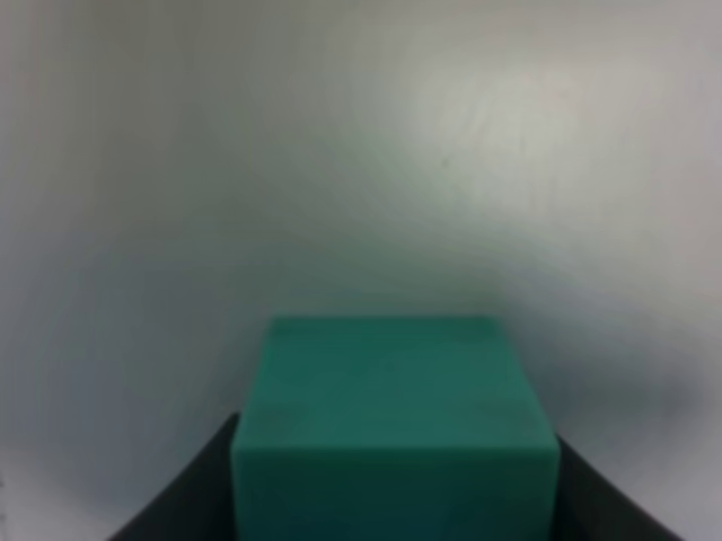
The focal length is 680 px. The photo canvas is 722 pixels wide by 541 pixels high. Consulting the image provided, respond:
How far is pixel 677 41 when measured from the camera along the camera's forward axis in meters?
0.12

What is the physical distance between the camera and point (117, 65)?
119 mm

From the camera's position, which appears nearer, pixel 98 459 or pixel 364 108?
pixel 364 108

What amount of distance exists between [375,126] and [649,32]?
4.8 centimetres

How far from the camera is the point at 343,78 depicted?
4.66 inches

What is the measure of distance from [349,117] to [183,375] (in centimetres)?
6.4

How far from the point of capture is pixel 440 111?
12.0cm

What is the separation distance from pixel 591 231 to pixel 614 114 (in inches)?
0.85

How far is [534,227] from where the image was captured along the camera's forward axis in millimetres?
128

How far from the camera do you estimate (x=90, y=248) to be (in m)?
0.13

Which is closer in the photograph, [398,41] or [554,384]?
[398,41]

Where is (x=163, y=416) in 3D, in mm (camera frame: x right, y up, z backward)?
(-42, -32, -147)

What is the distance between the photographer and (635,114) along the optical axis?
120 millimetres

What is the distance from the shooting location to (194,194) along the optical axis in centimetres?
12.7

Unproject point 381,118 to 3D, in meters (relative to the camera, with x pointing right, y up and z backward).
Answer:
(0.004, 0.026, -0.121)

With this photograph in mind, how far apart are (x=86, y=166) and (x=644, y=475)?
0.426 ft

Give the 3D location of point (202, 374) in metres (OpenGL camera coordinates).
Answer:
(-0.032, -0.022, -0.142)

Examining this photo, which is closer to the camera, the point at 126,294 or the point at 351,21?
the point at 351,21

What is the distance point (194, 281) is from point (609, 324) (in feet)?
0.27

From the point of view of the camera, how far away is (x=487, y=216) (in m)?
0.13

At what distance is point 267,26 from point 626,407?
0.10 metres
